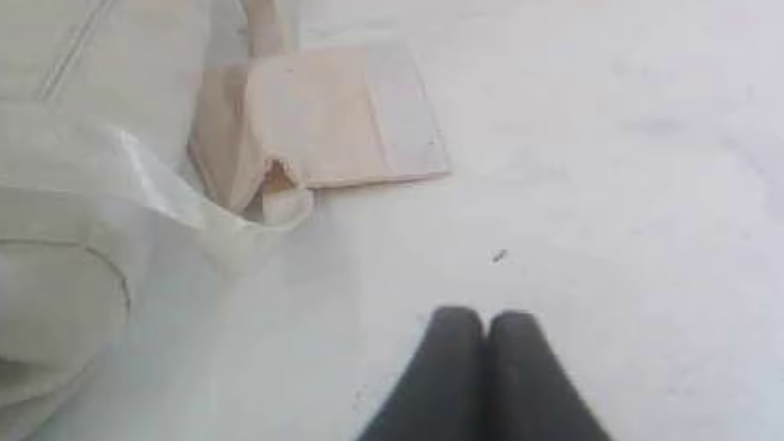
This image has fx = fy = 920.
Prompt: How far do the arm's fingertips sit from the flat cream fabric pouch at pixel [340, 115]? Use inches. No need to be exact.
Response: The flat cream fabric pouch at pixel [340, 115] is 12 inches away.

